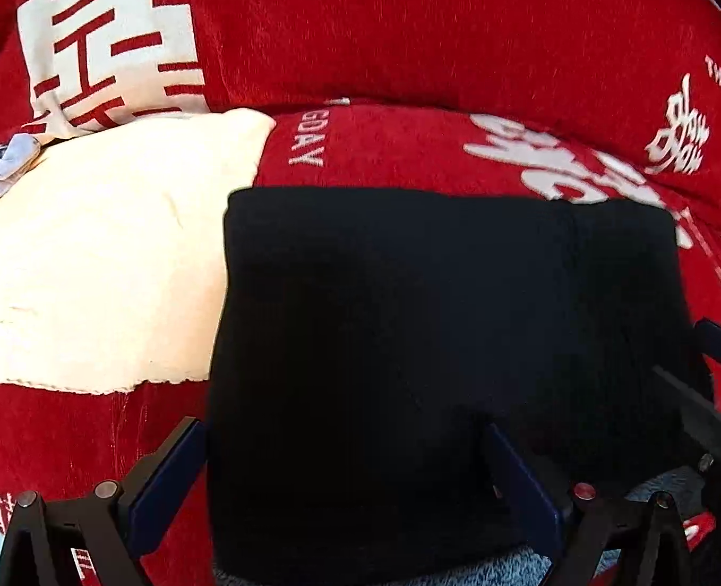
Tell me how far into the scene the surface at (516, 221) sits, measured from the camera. Roughly 14.1 centimeters
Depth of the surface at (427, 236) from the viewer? Roughly 13.6 centimeters
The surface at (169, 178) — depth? Roughly 25.8 centimeters
